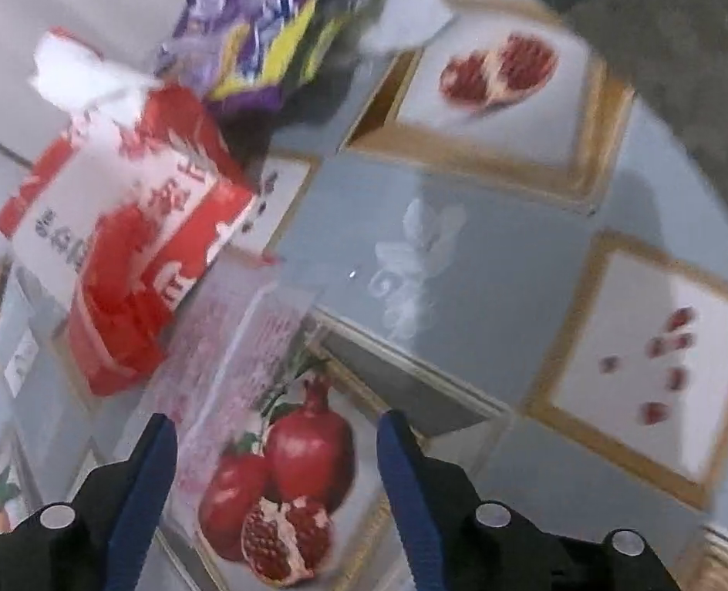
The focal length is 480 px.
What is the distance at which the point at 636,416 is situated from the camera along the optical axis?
0.298ft

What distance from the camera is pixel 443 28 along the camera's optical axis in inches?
7.59

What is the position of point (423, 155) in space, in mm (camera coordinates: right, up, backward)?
(22, 48, -162)

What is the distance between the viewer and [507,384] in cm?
11.1

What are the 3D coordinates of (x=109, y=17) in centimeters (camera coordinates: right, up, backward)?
(-60.2, 72.0, -94.1)

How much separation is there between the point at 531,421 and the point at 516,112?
0.330 ft

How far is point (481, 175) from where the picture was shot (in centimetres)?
14.4

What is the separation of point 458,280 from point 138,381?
0.145 meters

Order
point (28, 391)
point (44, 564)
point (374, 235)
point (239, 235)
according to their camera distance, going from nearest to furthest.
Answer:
1. point (44, 564)
2. point (374, 235)
3. point (239, 235)
4. point (28, 391)

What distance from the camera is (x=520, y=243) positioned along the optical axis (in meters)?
0.127

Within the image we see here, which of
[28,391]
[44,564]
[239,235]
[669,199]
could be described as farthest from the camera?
[28,391]

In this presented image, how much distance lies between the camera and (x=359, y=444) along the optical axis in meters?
0.125

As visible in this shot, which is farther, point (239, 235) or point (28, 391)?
point (28, 391)

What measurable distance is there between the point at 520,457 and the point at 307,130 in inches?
6.61

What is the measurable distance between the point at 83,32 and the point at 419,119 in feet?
4.021

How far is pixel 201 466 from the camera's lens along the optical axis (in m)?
0.150

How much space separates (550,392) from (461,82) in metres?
0.122

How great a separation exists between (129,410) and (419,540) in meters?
0.158

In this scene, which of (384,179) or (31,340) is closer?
(384,179)

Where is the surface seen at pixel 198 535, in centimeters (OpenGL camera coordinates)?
(-5.1, -7.9, -13.7)

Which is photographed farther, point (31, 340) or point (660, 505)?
point (31, 340)

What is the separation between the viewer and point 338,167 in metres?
0.184

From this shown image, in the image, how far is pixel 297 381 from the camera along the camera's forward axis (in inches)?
5.75
